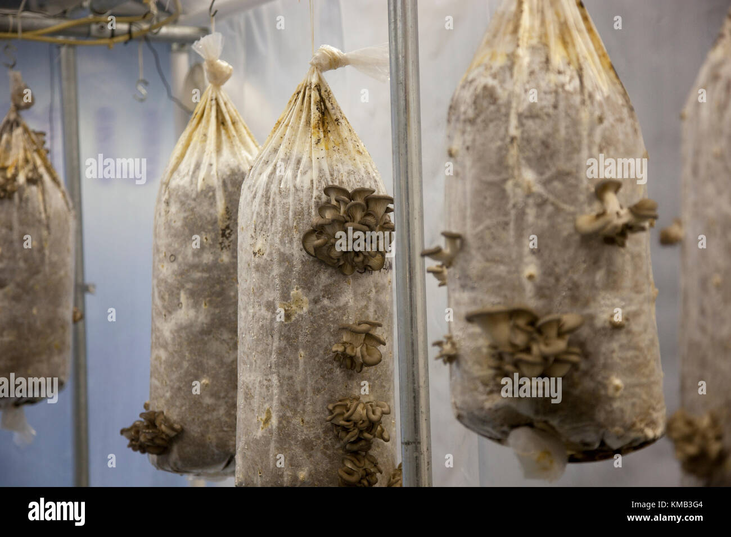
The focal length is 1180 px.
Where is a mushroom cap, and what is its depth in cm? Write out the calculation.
Location: (494, 325)
Edges: (479, 310), (514, 349)
Span in pixels = sqrt((514 - 479)^2 + (349 - 310)^2) = 52 px
Real span ≈ 6.5 cm
Distance from the camera = focal length * real span / span in pixels = 1180 * 6.5 / 52 = 147.5 cm
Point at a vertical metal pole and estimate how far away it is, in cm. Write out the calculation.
Location: (79, 260)
Edges: (68, 44), (82, 483)
Span in pixels = sqrt((82 - 68)^2 + (483 - 44)^2) = 439 px
Real span ≈ 84.3 cm
Distance from the camera = focal length * real span / span in pixels = 1180 * 84.3 / 439 = 226.6 cm
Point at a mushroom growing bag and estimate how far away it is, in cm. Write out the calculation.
Location: (196, 285)
Edges: (185, 471), (214, 33)
Span in pixels = sqrt((214 - 185)^2 + (471 - 33)^2) = 439 px
Real span ≈ 71.0 cm
Distance from the camera = focal length * real span / span in pixels = 1180 * 71.0 / 439 = 190.8 cm
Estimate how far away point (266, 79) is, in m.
2.262
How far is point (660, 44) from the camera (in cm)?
158.7
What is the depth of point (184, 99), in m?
2.285
